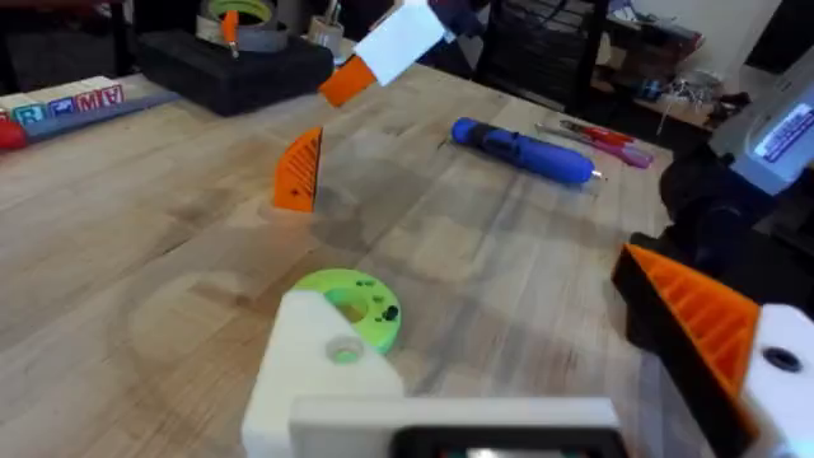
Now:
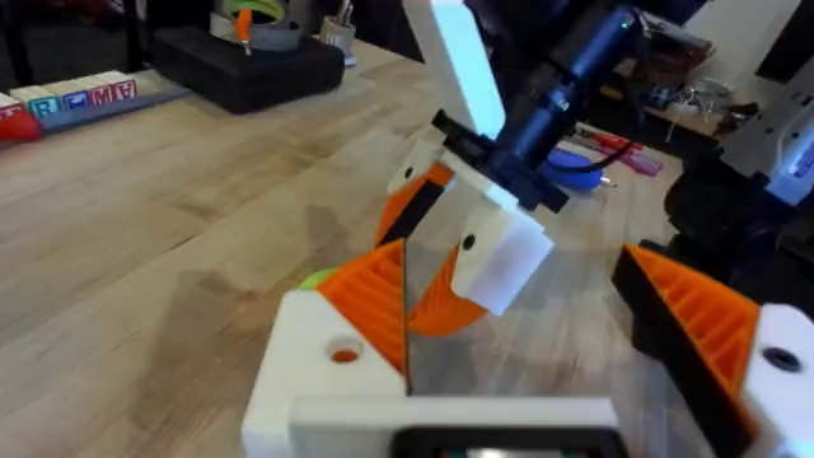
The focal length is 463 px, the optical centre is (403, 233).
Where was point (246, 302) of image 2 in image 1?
[238, 306]
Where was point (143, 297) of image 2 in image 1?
[133, 304]
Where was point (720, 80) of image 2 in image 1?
[710, 71]
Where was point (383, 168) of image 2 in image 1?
[375, 167]
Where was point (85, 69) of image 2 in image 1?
[71, 75]
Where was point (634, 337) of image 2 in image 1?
[628, 332]
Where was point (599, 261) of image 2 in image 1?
[592, 254]
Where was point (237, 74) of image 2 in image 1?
[224, 77]
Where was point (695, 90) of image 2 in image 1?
[685, 82]
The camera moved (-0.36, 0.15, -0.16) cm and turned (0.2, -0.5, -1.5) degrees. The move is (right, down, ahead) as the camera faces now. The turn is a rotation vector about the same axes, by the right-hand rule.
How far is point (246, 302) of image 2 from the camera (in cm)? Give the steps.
Match in image 1: (238, 306)
Lens distortion: small
With the camera's turn undone = (238, 306) rotated by (-0.2, 0.5, 1.5) degrees = (241, 303)
Parallax in x = 241 − 246 = -5 px, too small to triangulate
Depth by eye ≈ 36.0 cm
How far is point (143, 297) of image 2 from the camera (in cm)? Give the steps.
Match in image 1: (133, 304)
Lens distortion: small
With the camera's turn undone = (133, 304) rotated by (-0.2, 0.5, 1.5) degrees = (136, 298)
Parallax in x = 136 − 143 = -7 px, too small to triangulate
Depth by eye ≈ 34.2 cm
